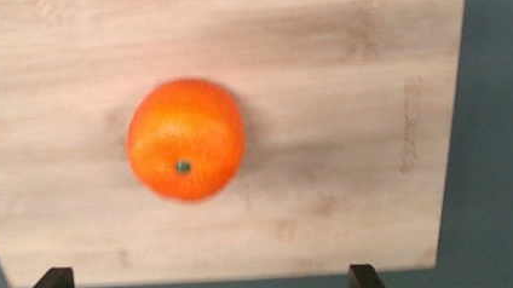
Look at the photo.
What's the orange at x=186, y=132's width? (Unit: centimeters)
6.4

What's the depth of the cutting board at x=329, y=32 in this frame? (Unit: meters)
0.274

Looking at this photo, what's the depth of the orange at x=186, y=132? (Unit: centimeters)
24.8

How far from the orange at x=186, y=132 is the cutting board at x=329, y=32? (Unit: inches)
4.0

